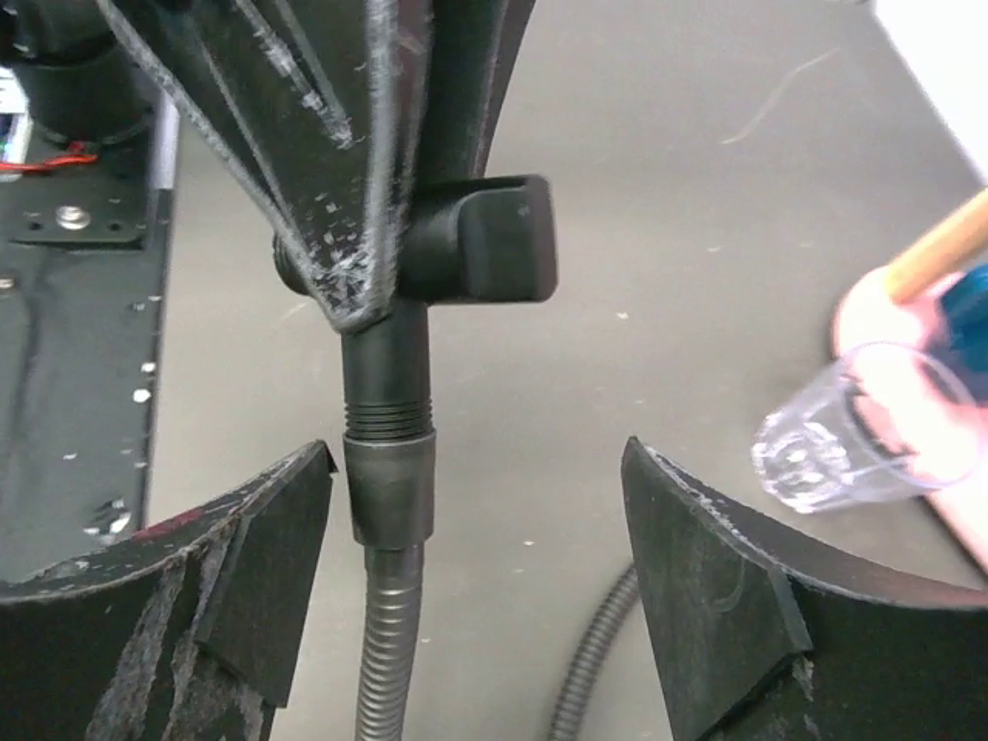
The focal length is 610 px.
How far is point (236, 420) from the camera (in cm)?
32.7
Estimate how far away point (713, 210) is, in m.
0.476
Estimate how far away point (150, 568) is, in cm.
7.5
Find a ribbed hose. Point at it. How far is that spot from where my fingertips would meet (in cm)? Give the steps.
Where the fingertips would meet: pixel (478, 457), depth: about 14.9 cm
Ribbed hose: pixel (389, 625), depth: about 14.8 cm
Forward = object depth - fingertip depth = 14.8 - 14.9 = -0.1 cm
Right of the fingertips: about -2.2 cm
Down from the fingertips: about 4.1 cm
Total distance = sqrt(forward^2 + right^2 + down^2) = sqrt((-0.1)^2 + (-2.2)^2 + 4.1^2) = 4.7 cm
